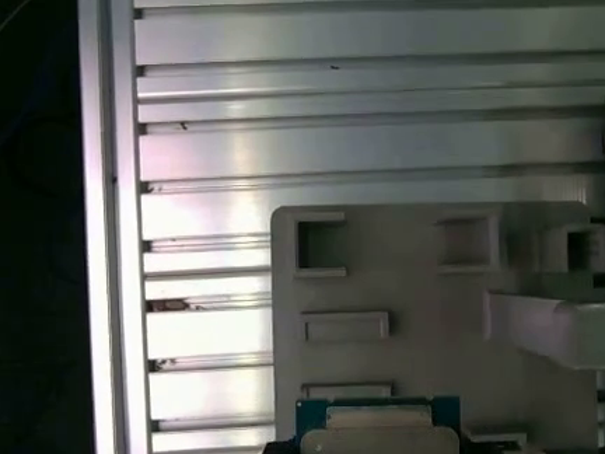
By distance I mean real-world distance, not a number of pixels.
| est. distance the point at x=587, y=84 to the point at x=84, y=435 | 1.160 metres |
| proximity winner the point at x=360, y=126 vs the point at x=84, y=435 | the point at x=360, y=126 |
| line length the point at x=586, y=129 to the point at x=509, y=418 | 0.206 metres |
| depth reading for the point at x=534, y=206 | 0.365 metres |
| camera depth of the point at x=509, y=418 | 0.355 metres |
| the point at x=486, y=331 depth | 0.359 metres |
